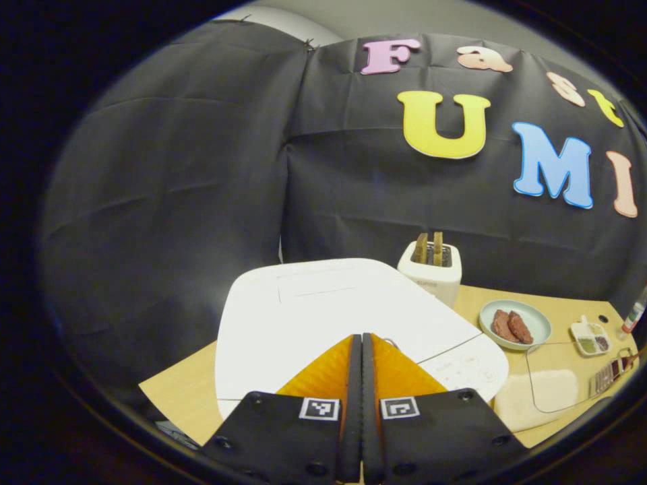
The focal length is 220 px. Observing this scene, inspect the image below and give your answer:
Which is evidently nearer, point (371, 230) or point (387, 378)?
point (387, 378)

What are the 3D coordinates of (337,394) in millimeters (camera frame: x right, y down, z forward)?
(3, 78, 75)

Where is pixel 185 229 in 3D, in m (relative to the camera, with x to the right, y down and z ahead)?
(-0.526, -0.057, 0.692)

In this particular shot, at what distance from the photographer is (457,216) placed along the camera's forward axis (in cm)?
62.5

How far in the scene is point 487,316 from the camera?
369 mm

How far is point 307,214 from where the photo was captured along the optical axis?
0.951 meters

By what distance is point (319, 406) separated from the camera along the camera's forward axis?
61 mm

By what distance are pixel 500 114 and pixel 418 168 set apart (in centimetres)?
43.3

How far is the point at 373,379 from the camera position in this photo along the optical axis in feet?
0.275

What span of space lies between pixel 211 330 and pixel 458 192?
119.6cm

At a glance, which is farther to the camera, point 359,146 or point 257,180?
point 257,180

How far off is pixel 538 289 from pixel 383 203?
724 mm

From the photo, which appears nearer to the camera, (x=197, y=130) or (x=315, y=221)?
(x=197, y=130)

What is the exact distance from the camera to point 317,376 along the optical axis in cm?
9.2

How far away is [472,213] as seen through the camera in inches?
23.32

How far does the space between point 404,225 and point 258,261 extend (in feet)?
2.197

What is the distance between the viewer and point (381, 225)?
0.782 meters

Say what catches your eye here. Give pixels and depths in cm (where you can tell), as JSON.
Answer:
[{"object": "divided dish", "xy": [589, 337]}, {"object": "small bottle", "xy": [636, 311]}, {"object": "control panel", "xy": [465, 368]}, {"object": "white rice cooker", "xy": [303, 316]}, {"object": "toaster", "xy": [430, 269], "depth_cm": 32.7}, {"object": "clear board", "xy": [549, 389]}]
